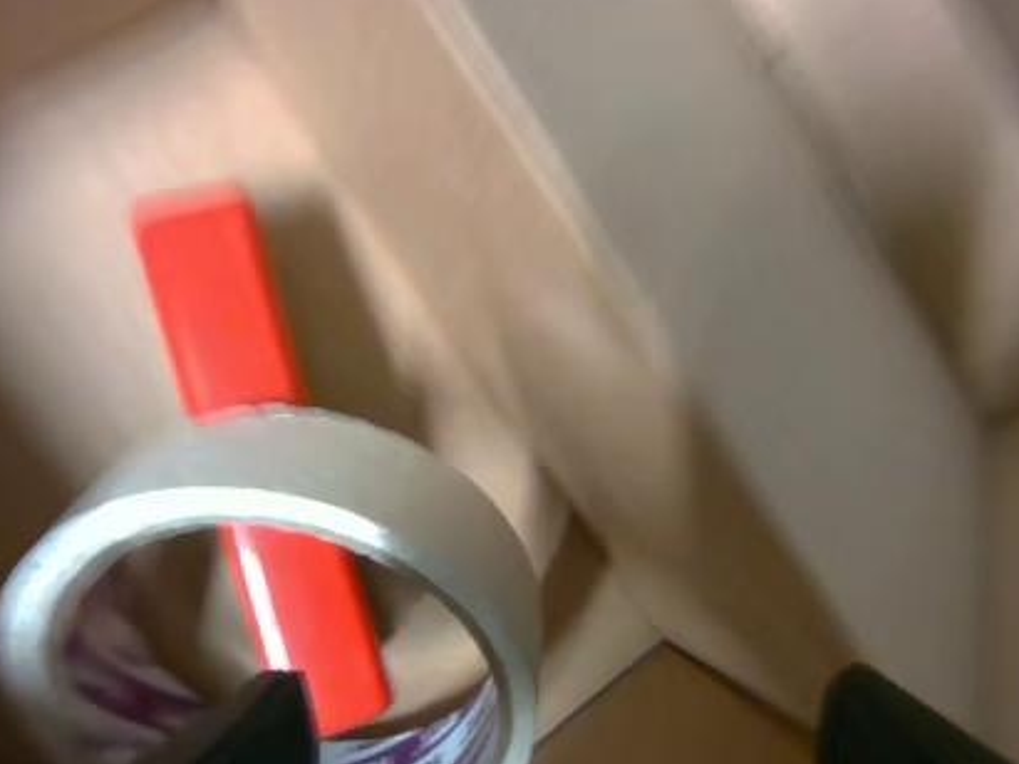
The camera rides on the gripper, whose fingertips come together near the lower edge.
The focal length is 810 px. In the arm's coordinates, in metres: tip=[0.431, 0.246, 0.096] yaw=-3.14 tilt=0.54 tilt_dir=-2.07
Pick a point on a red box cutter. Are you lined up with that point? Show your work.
Red box cutter: pixel (202, 246)
Going straight down, the gripper lands at: (450, 596)
Offset right in the image ≈ -0.053 m
Offset up in the image ≈ 0.072 m
Image right, in the arm's axes = (cos(yaw), sin(yaw)) = (cos(-3.14), sin(-3.14)) = (-1.000, -0.002)
Image up, in the arm's axes = (-sin(yaw), cos(yaw)) = (0.002, -1.000)
Move = offset right · image right + offset up · image up = -0.053 · (-1.000, -0.002) + 0.072 · (0.002, -1.000) = (0.053, -0.072) m
Goal = tip + move = (0.431, 0.246) + (0.053, -0.072) = (0.484, 0.174) m
Length of the move = √(0.053² + (-0.072)²) = 0.089 m
Lined up (within 0.02 m)? 0.089 ≥ 0.02, so no
